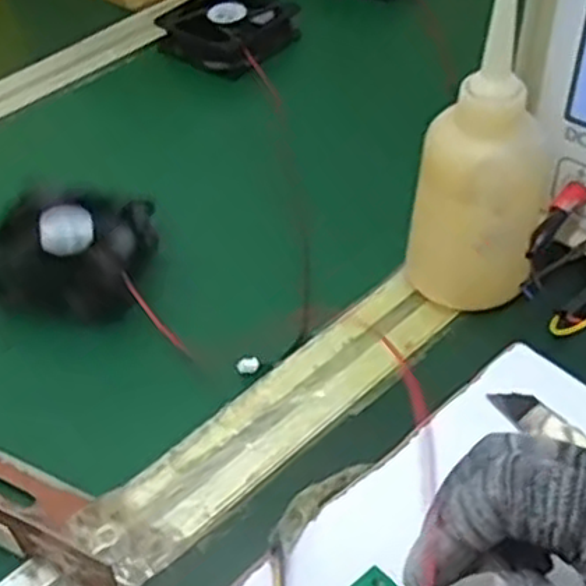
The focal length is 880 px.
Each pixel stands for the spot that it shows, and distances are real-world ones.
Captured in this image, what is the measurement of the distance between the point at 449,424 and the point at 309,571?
0.308 ft

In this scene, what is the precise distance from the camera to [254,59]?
0.629m

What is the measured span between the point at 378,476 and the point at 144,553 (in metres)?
0.103

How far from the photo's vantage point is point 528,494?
0.264 m

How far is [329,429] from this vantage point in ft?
1.345

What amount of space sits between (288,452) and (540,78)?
0.217 meters

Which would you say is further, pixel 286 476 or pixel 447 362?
pixel 447 362

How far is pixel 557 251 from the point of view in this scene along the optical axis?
0.471 m

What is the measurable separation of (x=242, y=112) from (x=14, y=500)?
0.334 m

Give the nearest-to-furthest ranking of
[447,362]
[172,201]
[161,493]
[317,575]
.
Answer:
1. [317,575]
2. [161,493]
3. [447,362]
4. [172,201]

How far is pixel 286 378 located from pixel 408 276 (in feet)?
0.298

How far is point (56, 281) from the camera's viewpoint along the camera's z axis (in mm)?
457

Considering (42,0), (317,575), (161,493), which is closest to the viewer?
(317,575)

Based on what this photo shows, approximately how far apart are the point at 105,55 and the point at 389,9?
0.223 meters

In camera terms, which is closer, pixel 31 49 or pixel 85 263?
pixel 85 263

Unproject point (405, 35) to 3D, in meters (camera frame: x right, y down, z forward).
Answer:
(0.084, -0.194, 0.676)

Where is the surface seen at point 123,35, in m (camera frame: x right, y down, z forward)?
(-0.128, -0.194, 0.666)

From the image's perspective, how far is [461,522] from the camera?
0.275m

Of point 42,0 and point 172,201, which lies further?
point 42,0

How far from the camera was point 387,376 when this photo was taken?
1.402 ft

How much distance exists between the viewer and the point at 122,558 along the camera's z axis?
0.360m

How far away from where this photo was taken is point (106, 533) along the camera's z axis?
365 millimetres

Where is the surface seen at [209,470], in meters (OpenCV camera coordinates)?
(-0.037, 0.080, 0.394)
